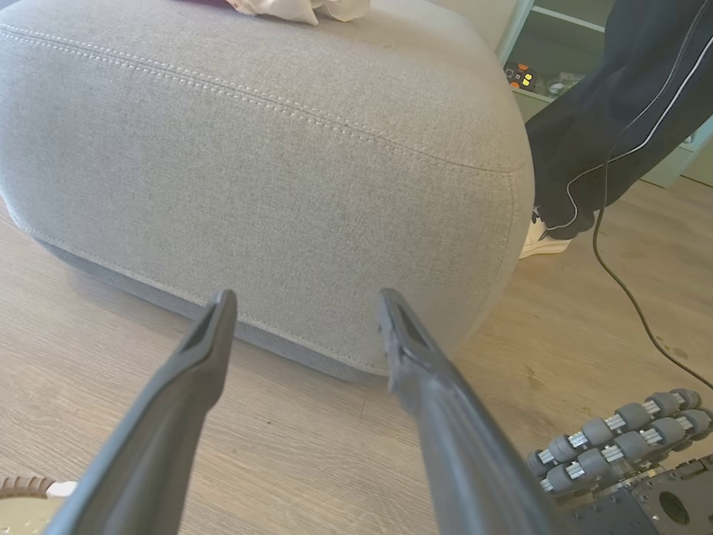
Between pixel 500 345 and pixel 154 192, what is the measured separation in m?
0.57

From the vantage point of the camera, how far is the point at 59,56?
0.27 m

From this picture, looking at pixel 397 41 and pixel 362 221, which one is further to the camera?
pixel 397 41

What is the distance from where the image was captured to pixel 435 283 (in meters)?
0.30

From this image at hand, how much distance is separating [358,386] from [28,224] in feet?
1.49

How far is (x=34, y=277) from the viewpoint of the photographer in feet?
1.55

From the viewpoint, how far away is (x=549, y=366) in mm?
642

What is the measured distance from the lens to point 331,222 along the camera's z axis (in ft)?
0.94

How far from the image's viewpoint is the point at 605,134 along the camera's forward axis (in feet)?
2.21

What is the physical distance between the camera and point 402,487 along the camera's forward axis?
16.61 inches

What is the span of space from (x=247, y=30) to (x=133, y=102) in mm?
117

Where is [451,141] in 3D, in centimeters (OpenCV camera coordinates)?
(7.0, -9.4, 27.7)

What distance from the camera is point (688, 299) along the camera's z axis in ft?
3.04

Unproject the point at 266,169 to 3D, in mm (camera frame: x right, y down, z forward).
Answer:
(-70, -76, 275)

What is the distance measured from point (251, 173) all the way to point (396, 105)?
0.403ft

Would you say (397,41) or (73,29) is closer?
(73,29)

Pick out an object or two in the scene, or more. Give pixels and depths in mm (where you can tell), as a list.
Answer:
- grey seat [261, 149]: 271 mm
- red-and-white garment [297, 5]
- thin cable [639, 310]

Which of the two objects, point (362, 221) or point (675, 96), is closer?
point (362, 221)
